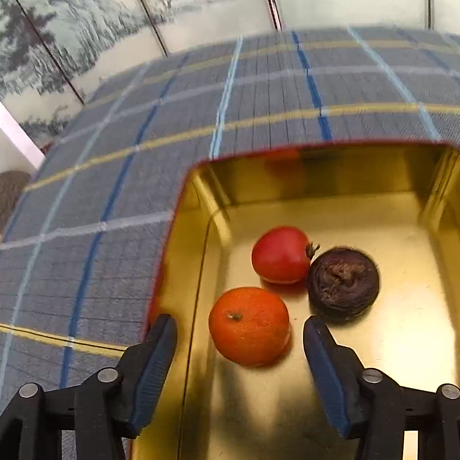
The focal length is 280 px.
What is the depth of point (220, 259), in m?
0.184
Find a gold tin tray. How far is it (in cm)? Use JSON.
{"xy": [241, 450], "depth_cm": 11.9}
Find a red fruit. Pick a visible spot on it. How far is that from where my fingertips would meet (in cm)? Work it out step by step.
Where the fingertips would meet: pixel (237, 319), depth ≈ 13.1 cm
Red fruit: pixel (284, 252), depth ≈ 14.5 cm
Forward = object depth − fingertip depth = 14.5 − 13.1 = 1.4 cm
Right of the fingertips ≈ 2.4 cm
Down from the fingertips ≈ -3.2 cm
Straight-line distance = √(forward² + right² + down²) = √(1.4² + 2.4² + (-3.2)²) = 4.2 cm
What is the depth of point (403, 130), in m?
0.205
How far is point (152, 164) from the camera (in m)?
0.265
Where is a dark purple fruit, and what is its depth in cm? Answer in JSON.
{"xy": [342, 276], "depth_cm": 12.7}
